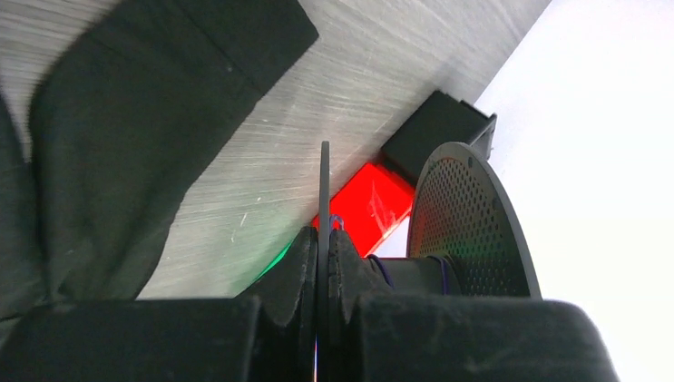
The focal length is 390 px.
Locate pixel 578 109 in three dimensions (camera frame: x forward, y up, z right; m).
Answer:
(0.568, 0.118, 0.347)

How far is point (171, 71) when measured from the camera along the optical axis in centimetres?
19.5

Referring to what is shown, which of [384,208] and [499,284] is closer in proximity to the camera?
[499,284]

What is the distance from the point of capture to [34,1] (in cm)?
14.7

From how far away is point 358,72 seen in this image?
0.333m

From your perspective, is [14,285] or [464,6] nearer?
[14,285]

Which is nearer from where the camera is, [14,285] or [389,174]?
[14,285]

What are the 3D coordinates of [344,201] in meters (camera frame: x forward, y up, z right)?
(0.466, -0.013, 0.008)

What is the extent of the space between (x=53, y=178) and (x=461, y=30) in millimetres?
392

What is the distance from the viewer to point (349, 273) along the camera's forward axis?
9.4 cm

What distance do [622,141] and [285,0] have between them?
53.6 centimetres

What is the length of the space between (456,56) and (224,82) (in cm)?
32.3

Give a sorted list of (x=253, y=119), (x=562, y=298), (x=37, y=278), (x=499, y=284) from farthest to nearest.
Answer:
(x=562, y=298) > (x=253, y=119) > (x=37, y=278) > (x=499, y=284)

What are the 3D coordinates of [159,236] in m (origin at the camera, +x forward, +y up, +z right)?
(0.272, -0.032, -0.125)

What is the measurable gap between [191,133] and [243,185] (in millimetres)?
105

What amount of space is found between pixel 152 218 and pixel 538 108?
0.562 m

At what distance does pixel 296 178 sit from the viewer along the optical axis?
38.0cm

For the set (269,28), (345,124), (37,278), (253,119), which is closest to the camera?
(37,278)

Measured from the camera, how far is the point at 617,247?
0.556 metres

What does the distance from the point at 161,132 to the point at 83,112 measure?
0.136 feet

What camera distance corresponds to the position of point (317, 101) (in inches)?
12.64

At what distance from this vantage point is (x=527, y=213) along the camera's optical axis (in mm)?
614

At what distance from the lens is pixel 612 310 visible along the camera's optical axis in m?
0.565
